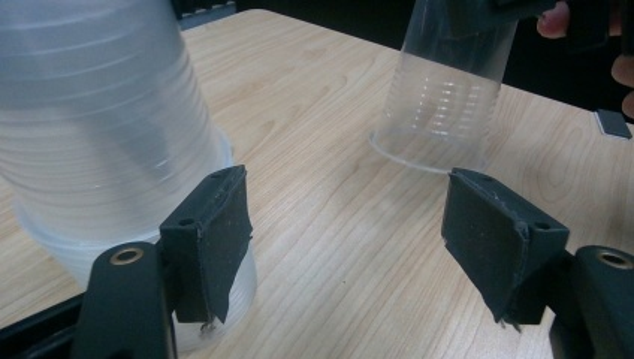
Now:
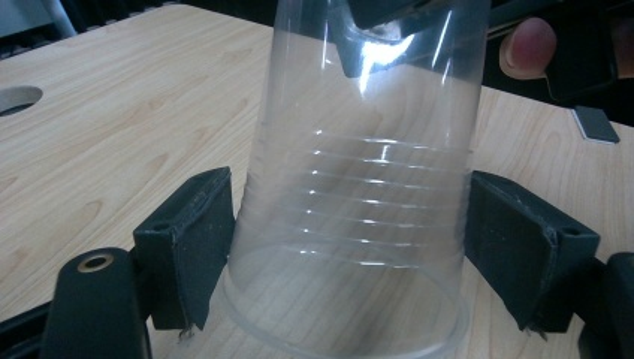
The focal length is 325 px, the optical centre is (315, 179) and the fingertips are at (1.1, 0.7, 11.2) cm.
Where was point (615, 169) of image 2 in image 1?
[625, 157]
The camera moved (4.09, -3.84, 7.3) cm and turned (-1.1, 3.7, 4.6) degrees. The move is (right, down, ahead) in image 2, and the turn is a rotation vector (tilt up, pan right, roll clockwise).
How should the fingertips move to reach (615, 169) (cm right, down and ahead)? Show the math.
In image 1: (625, 157)
Lens distortion: small
Without the rotation = (625, 157) rotated by (1.1, -3.7, -4.6) degrees = (585, 129)
Shift in y = 129 − 169 = -40 px
Pixels from centre = 129 − 179 = -50 px
Depth = (focal length × move down − pixels from centre × move ahead) / shift = (325 × (-3.84) − (-50) × 7.3) / (-40) = (-1248 − (-365)) / (-40) = -883 / (-40) = 22.1 cm
Right of the camera ≈ 20.6 cm
Down from the camera ≈ -0.6 cm
From the fingertips = (right, down, depth) − fingertips = (20.6, -0.6, 22.1) − (1.1, 0.7, 11.2) = (19.5, -1.3, 10.9) cm
Between the fingers? no
